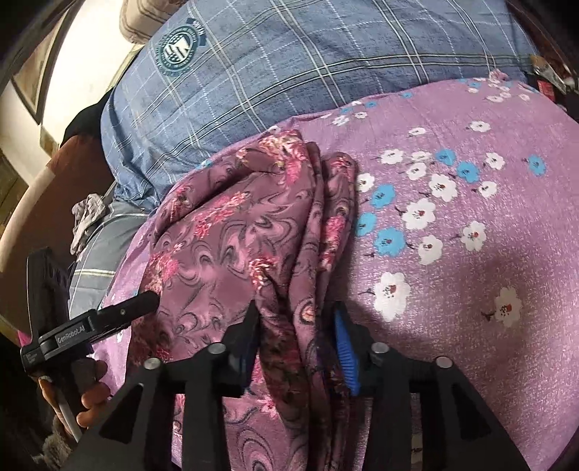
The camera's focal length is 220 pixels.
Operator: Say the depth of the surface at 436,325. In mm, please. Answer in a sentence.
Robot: As far as I can tell, the surface at 436,325 is 91 millimeters from the camera.
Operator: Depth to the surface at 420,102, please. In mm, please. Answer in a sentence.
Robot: Looking through the camera, the surface at 420,102 is about 209 millimeters away.
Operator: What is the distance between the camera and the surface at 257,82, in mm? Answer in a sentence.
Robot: Along the camera's viewing axis, the surface at 257,82 is 319 millimeters out.
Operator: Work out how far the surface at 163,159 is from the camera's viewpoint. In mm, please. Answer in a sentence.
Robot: Relative to the camera, the surface at 163,159 sits at a depth of 478 millimeters.
